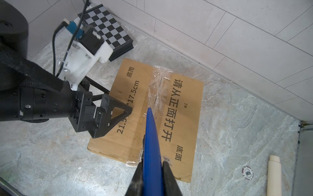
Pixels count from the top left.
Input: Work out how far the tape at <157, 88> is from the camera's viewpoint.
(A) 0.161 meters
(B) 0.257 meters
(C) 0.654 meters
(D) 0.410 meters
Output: (B)
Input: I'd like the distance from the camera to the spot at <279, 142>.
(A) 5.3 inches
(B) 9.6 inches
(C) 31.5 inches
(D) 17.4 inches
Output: (D)
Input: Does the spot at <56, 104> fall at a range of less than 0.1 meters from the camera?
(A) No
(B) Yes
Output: (A)
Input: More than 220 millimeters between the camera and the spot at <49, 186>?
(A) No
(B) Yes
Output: (B)
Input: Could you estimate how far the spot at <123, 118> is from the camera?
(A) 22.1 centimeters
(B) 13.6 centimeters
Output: (A)
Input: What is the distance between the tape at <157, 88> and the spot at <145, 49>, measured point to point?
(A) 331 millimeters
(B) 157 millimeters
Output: (A)
